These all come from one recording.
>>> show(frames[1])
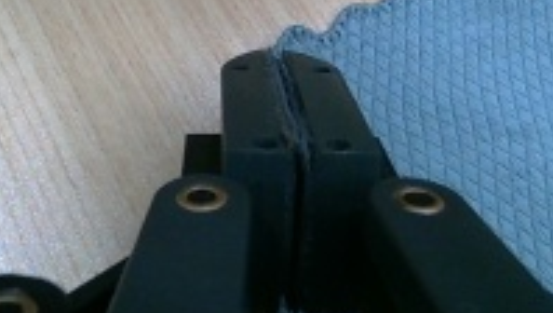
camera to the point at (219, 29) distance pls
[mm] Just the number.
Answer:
119
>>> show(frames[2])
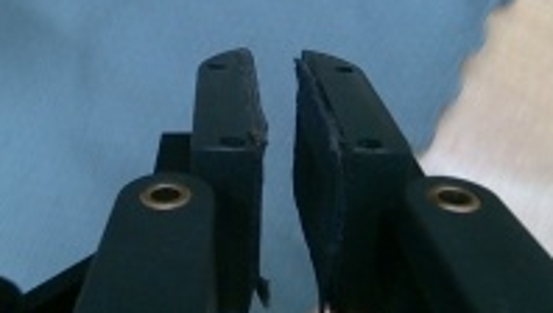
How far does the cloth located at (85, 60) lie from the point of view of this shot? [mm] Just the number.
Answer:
147
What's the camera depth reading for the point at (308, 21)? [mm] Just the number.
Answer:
156
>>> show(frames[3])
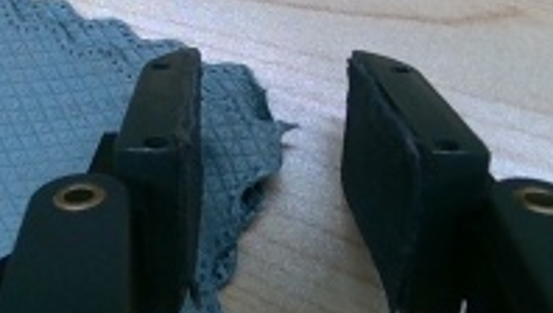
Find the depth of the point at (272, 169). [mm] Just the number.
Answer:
104
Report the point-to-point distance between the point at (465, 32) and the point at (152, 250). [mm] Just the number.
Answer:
81
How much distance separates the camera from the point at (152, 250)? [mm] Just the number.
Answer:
73
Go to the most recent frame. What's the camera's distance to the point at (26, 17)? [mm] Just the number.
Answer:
122
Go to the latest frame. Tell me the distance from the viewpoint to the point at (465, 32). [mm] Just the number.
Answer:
123
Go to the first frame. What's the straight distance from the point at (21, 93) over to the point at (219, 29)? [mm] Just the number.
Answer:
40
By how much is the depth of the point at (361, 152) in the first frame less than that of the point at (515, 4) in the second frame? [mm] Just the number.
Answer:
82
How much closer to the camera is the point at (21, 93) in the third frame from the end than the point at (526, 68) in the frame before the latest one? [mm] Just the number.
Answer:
44
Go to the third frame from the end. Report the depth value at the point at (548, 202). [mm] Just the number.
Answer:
119
